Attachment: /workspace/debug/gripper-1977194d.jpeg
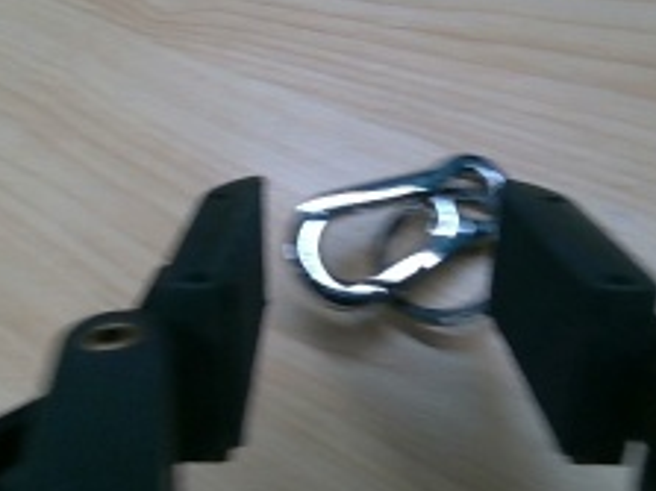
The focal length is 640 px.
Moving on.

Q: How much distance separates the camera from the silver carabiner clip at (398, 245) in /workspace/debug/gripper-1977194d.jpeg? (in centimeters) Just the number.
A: 12.7
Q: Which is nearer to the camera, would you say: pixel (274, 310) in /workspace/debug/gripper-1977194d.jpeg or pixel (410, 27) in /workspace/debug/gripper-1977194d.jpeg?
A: pixel (274, 310) in /workspace/debug/gripper-1977194d.jpeg
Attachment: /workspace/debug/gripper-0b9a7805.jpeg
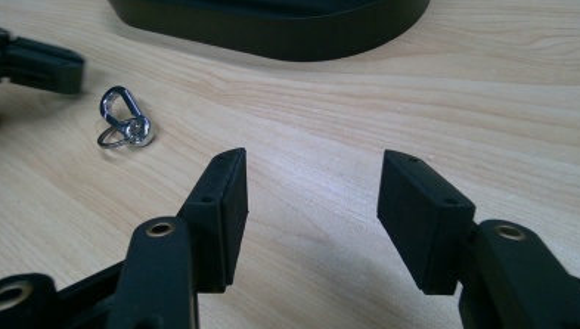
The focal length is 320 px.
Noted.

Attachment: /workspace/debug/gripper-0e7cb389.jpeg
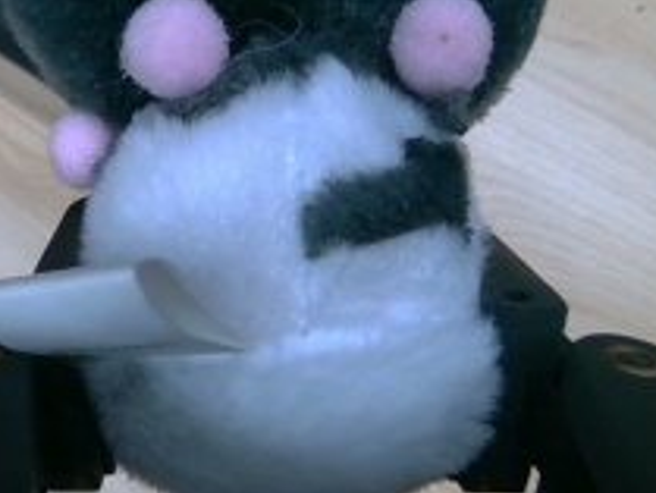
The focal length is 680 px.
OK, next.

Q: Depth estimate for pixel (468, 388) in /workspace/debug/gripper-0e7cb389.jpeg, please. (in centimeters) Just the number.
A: 7.0
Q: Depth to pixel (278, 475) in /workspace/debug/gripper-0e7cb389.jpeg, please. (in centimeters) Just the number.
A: 6.3
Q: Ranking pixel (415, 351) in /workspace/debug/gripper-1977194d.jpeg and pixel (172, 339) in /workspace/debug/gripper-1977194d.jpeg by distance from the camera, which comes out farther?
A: pixel (415, 351) in /workspace/debug/gripper-1977194d.jpeg
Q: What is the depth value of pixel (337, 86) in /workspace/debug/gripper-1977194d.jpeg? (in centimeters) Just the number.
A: 15.7
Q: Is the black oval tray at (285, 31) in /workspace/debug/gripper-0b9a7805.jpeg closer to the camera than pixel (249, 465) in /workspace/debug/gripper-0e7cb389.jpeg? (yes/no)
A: No.
